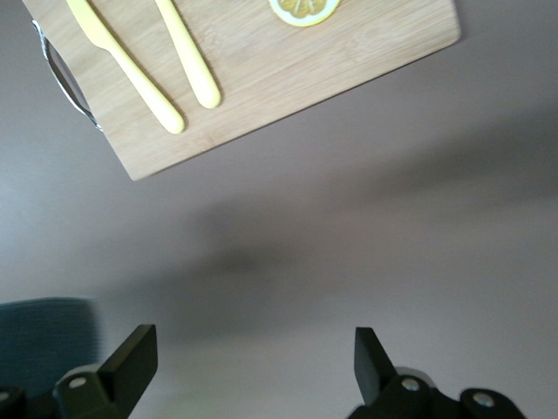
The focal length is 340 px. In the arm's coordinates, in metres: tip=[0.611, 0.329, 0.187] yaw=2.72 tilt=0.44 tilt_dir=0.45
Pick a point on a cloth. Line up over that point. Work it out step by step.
Cloth: at (44, 340)
Going straight down, the gripper lands at: (324, 191)
Error right in the picture ≈ -0.173 m
Error up in the picture ≈ -0.066 m
Picture right, in the arm's axes = (cos(yaw), sin(yaw)) = (cos(2.72), sin(2.72)) = (-0.912, 0.409)
Picture up, in the arm's axes = (-sin(yaw), cos(yaw)) = (-0.409, -0.912)
Move = error right × picture right + error up × picture up = -0.173 × (-0.912, 0.409) + (-0.066) × (-0.409, -0.912) = (0.185, -0.011) m
Target = tip + move = (0.611, 0.329) + (0.185, -0.011) = (0.796, 0.318) m
Length of the move = √(0.185² + (-0.011)²) = 0.185 m
Already lined up (within 0.02 m)? 0.185 ≥ 0.02, so no
